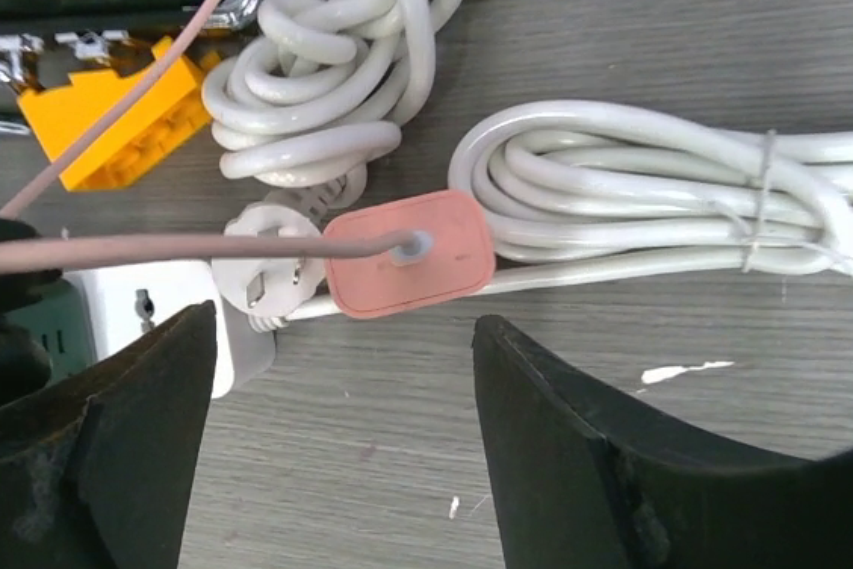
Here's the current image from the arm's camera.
Q1. Hey, if someone wanted to slide the white power strip so it lines up with the gripper, would they push it right or left in the photo?
A1. right

Q2. If the robot moves its gripper to the right, does the gripper move away from the pink plug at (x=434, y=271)? Yes or no?
A2. no

